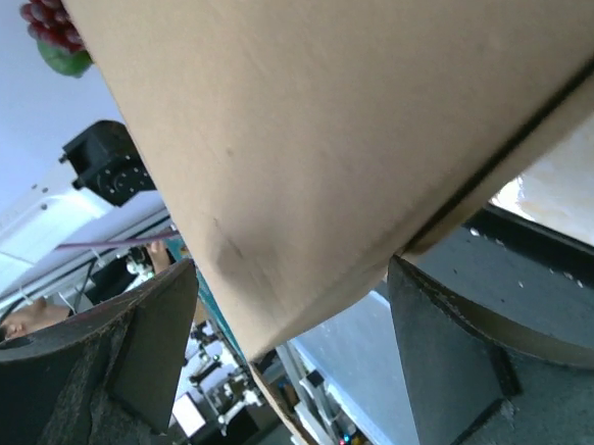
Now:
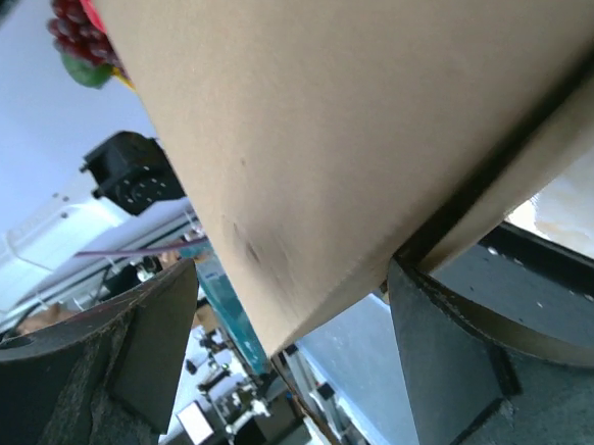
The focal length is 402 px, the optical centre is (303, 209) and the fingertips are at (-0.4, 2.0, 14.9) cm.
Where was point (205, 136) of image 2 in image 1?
[185, 127]
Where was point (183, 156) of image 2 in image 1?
[158, 150]
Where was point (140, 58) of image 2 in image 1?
[111, 46]
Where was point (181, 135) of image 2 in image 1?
[157, 127]
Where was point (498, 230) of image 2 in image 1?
[481, 211]
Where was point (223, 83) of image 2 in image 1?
[209, 68]
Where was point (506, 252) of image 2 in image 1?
[488, 233]
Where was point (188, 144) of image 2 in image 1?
[165, 136]
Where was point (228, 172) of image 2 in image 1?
[211, 165]
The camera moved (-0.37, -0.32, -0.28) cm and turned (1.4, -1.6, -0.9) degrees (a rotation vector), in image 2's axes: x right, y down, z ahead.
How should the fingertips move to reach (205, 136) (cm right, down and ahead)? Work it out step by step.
Same point in image 1: (185, 127)
Lens distortion: small
With the camera's turn undone = (185, 127) rotated by (-1.4, 1.6, 0.9) degrees = (199, 136)
Disparity in x = 199 - 205 = -6 px, too small to triangulate
Depth by eye ~ 15.4 cm
Right of the camera = (x - centre x) * depth / focal length = (205 - 303) * 15.4 / 402 = -3.8 cm
Down from the camera = (y - centre y) * depth / focal length = (136 - 209) * 15.4 / 402 = -2.8 cm
From the fingertips = (right, down, depth) - fingertips = (-3.8, -2.8, 15.4) - (-0.4, 2.0, 14.9) = (-3.4, -4.8, 0.5) cm
Would the fingertips close on that exact spot? no
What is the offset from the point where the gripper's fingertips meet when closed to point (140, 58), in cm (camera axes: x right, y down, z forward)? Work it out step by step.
Same point in image 1: (111, 46)
Lens distortion: small
With the camera's turn undone = (111, 46) rotated by (-1.4, 1.6, 0.9) degrees = (129, 56)
Disparity in x = 129 - 140 = -11 px
Pixels from centre = 129 - 303 = -174 px
Depth = (focal length * move right - pixels from centre * move ahead) / disparity = (402 * (-0.37) - (-174) * (-0.28)) / (-11) = (-148.74 - 48.72) / (-11) = -197.46 / (-11) = 18.0 cm
Right of the camera = (x - centre x) * depth / focal length = (140 - 303) * 18.0 / 402 = -7.3 cm
Down from the camera = (y - centre y) * depth / focal length = (58 - 209) * 18.0 / 402 = -6.8 cm
From the fingertips = (right, down, depth) - fingertips = (-7.3, -6.8, 18.0) - (-0.4, 2.0, 14.9) = (-6.9, -8.8, 3.1) cm
Would the fingertips close on that exact spot? no
